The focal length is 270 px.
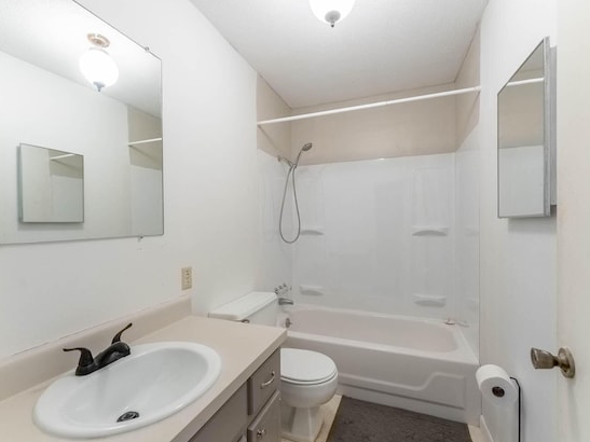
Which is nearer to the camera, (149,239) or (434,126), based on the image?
(149,239)

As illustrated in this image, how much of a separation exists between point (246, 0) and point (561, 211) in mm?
1712

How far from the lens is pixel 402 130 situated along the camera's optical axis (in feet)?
8.58

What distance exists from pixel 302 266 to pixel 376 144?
1448 millimetres

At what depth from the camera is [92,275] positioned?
1016 millimetres

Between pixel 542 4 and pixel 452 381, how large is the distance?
6.41ft

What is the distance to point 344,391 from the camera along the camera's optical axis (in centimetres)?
199

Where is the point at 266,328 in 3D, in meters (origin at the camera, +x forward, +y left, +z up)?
(1.23, 0.13, -0.49)

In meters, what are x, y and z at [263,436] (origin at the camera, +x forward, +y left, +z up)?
(1.04, 0.12, -0.83)

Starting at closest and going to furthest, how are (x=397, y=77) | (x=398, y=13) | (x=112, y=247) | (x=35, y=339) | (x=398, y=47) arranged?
(x=35, y=339)
(x=112, y=247)
(x=398, y=13)
(x=398, y=47)
(x=397, y=77)

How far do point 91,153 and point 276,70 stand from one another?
1.65m

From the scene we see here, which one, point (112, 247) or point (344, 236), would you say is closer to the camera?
point (112, 247)

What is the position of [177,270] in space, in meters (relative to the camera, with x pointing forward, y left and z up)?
(1.39, 0.61, -0.25)

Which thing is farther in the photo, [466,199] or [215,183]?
[466,199]

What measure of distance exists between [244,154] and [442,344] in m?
2.20

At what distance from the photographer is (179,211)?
143 cm

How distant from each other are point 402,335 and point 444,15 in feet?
7.84

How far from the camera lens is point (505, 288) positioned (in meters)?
1.32

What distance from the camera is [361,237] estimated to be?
2692mm

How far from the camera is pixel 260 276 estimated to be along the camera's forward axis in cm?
225

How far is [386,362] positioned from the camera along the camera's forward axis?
186 centimetres

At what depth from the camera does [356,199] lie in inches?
107

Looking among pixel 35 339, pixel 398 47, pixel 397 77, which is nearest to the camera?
pixel 35 339
